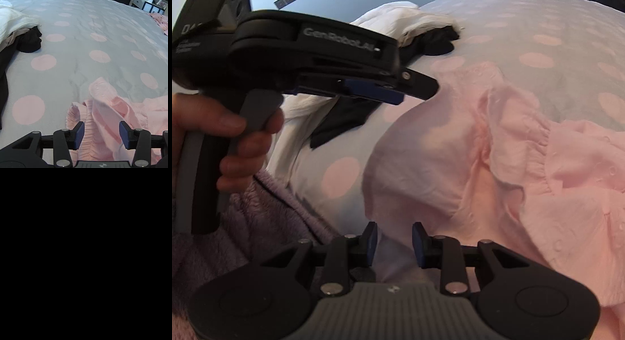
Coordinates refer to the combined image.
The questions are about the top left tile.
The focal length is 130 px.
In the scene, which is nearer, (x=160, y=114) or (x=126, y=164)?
(x=126, y=164)

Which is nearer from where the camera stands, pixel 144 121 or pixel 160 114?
pixel 144 121

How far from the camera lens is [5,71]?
1.002ft

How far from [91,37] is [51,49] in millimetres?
186

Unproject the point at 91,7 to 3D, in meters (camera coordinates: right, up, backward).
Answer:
(0.038, 0.589, -0.897)

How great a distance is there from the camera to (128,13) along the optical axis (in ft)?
3.380

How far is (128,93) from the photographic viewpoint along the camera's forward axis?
1.096 feet

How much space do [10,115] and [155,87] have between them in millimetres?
403

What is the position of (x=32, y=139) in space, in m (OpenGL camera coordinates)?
(-0.038, -0.038, -0.084)

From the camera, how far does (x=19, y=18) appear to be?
1.111 ft

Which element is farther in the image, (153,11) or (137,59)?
(153,11)

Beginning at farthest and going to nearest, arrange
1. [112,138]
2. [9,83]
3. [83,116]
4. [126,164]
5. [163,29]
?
[163,29]
[9,83]
[83,116]
[112,138]
[126,164]

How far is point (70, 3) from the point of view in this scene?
34.66 inches

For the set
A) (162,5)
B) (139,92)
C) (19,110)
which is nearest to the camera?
(19,110)

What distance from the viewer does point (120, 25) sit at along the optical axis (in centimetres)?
70.1

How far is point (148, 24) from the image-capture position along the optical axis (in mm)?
953

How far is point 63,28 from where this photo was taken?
1.729 feet

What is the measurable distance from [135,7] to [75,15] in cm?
110.2

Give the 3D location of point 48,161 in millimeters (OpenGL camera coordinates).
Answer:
(-64, -126, -190)

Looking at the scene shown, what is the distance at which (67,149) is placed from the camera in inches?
2.84

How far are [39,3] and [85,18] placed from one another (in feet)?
1.350

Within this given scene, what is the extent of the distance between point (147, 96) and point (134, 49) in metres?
0.261

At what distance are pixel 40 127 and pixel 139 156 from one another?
210 millimetres
